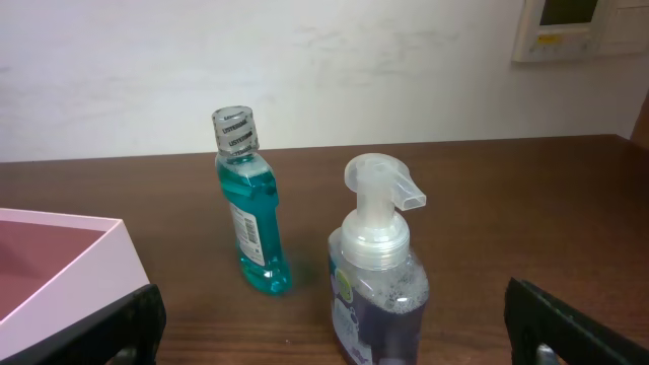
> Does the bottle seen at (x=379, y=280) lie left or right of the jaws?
right
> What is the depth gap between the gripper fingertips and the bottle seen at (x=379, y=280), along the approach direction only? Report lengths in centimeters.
approximately 7.5 centimetres
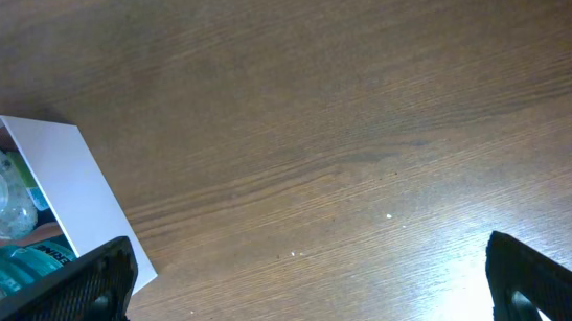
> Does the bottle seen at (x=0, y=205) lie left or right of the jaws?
left
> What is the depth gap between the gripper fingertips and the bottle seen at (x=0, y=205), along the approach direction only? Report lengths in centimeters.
approximately 13.7 centimetres
